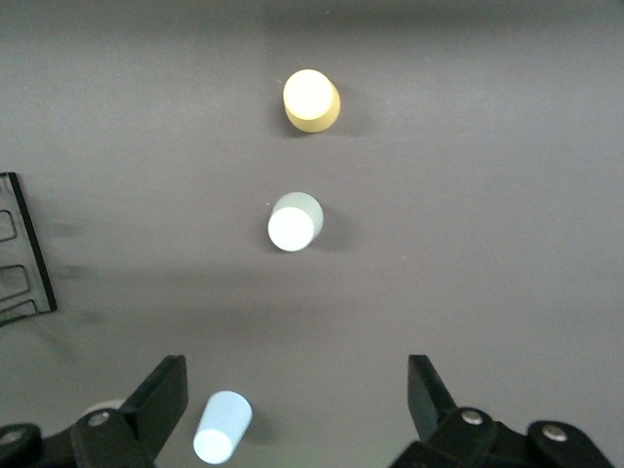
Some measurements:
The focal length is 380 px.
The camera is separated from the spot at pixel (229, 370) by 60.9 cm.
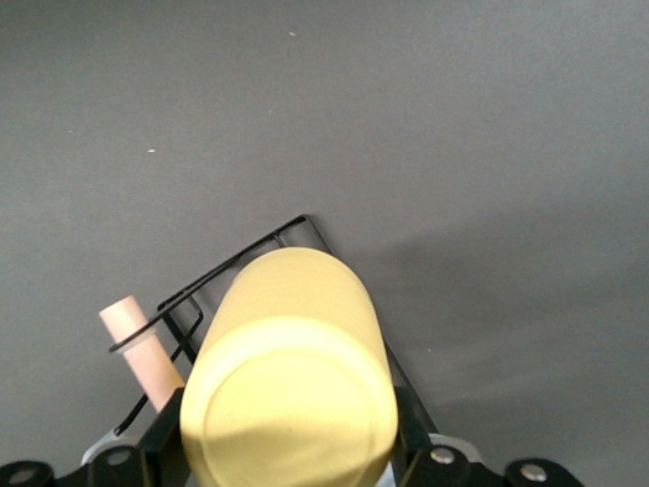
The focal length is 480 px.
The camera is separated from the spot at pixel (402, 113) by 33.5 cm.
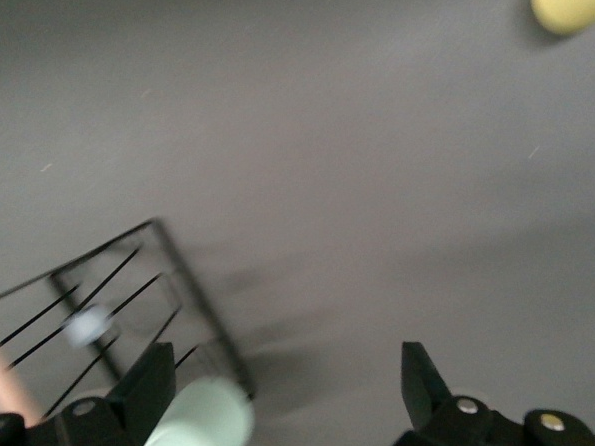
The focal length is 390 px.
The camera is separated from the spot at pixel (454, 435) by 9.3 cm.
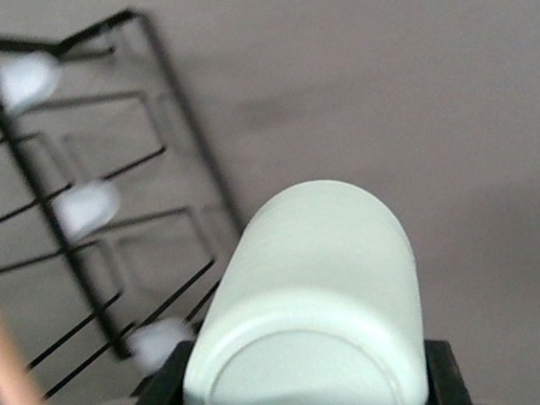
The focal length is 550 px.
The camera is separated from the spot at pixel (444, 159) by 37.1 cm.
